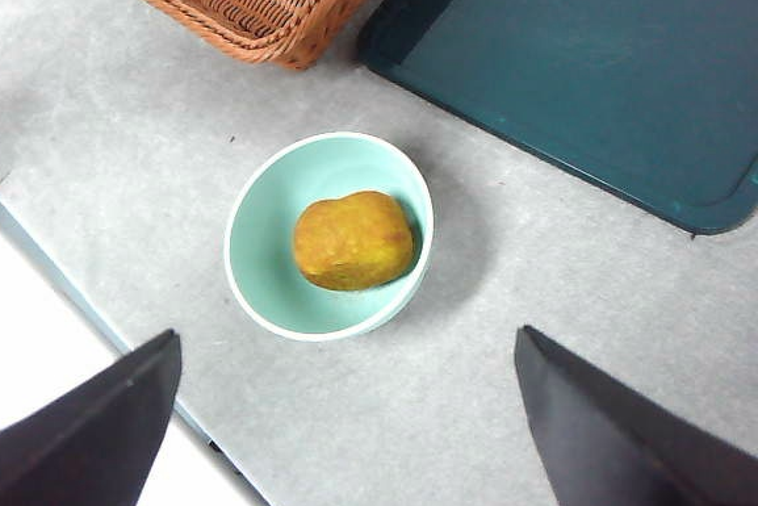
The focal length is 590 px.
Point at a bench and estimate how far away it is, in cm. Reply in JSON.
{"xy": [116, 128], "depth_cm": 47.4}
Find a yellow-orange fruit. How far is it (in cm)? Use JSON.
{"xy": [351, 241], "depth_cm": 32.1}
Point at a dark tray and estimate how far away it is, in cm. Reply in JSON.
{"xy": [574, 63], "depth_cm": 36.8}
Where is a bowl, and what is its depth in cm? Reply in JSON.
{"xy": [262, 287], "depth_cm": 32.8}
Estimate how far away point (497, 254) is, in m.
0.342
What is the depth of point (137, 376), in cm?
10.1
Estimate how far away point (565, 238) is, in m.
0.333
